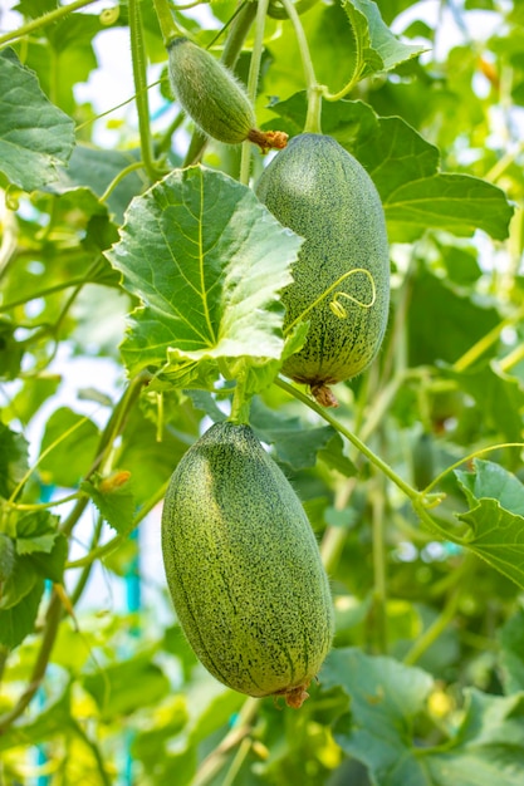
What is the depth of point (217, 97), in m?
0.780
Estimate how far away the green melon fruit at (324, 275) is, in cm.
79.9
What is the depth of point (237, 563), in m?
0.735
